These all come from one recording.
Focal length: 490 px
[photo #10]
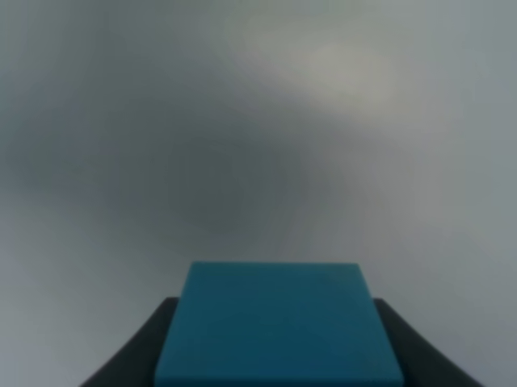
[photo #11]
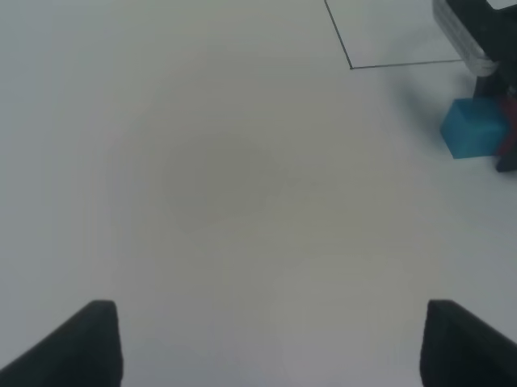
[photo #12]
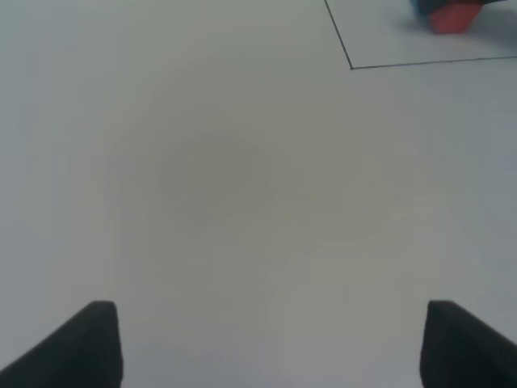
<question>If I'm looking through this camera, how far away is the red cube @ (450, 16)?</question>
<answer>564 millimetres</answer>
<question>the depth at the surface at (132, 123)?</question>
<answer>464 millimetres</answer>
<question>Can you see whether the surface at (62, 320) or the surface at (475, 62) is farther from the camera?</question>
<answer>the surface at (475, 62)</answer>
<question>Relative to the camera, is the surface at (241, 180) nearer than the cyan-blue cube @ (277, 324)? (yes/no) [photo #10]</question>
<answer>no</answer>
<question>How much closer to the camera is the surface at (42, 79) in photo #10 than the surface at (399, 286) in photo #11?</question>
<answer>200 millimetres</answer>
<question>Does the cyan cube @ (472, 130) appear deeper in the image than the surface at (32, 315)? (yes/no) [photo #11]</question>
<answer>yes</answer>
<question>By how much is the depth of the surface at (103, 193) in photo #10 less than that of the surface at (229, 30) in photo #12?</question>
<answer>378 millimetres</answer>
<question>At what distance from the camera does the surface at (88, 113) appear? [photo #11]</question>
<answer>468 millimetres</answer>
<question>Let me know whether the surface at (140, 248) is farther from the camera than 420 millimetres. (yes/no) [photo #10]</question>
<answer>no</answer>
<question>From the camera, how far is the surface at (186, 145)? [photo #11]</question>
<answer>452 millimetres</answer>
